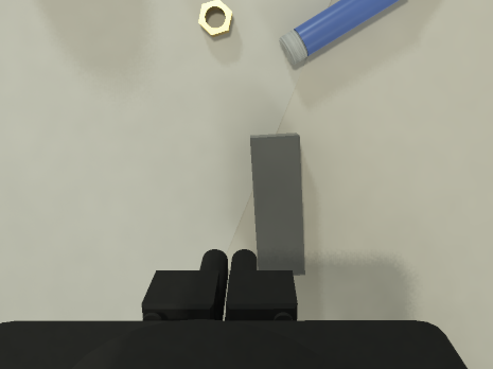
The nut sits 13.9 centimeters from the gripper's fingertips.
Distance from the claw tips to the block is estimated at 7.4 centimeters.
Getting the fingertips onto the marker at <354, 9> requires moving 6.0 centimeters to the right, 9.7 centimeters up and 8.9 centimeters forward.
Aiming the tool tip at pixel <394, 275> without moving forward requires 9.5 centimeters to the right and 5.5 centimeters down.
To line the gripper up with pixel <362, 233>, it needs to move 7.4 centimeters to the right.
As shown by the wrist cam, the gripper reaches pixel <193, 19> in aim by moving up.
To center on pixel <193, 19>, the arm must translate left.
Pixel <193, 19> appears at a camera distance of 22.9 centimeters.
